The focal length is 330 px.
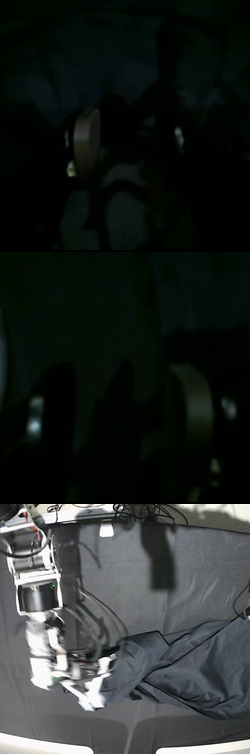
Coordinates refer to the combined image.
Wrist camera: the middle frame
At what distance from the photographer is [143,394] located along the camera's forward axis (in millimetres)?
182

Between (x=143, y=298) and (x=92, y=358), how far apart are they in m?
0.045

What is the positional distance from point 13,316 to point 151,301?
0.112 metres

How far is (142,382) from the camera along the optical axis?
184 mm

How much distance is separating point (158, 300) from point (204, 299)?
0.026 metres

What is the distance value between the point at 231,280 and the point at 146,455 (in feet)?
0.320

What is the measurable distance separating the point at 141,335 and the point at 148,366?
0.70 inches

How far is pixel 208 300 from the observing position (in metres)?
0.173

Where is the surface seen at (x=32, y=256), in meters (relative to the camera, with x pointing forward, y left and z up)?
(0.250, 0.066, 0.085)

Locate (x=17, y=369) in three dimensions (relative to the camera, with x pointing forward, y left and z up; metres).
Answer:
(0.236, 0.075, 0.004)

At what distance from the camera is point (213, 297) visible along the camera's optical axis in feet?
0.562

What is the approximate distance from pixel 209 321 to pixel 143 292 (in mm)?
44

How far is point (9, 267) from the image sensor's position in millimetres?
262

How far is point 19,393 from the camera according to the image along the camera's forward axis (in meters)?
0.231

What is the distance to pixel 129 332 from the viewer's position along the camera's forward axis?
7.63 inches

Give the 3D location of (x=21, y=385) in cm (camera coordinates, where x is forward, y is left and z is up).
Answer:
(23.1, 7.1, -0.6)

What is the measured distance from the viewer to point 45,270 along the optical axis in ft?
0.787

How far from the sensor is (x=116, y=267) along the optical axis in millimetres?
207
